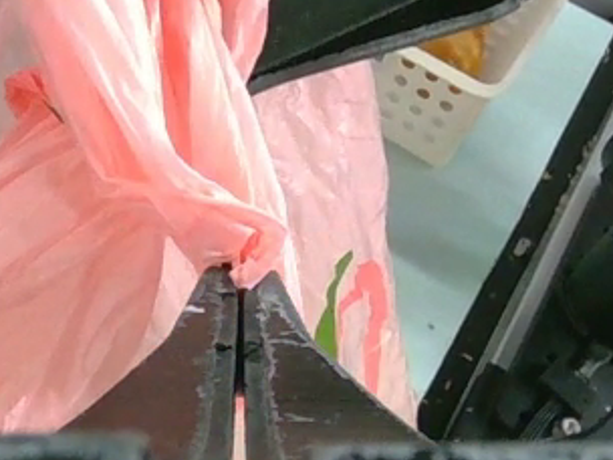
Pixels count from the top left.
<question>Order pixel 277,261 and pixel 601,65 by distance to the camera: which is closest? Answer in JSON.</question>
<answer>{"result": "pixel 277,261"}</answer>
<question>Let me know the depth of pixel 210,424. (in centimeters) No need to be exact. Answer in JSON.</question>
<answer>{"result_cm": 9}</answer>
<question>depth of pixel 214,152
(in centimeters) No need to be exact. Answer in JSON.</question>
<answer>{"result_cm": 15}</answer>
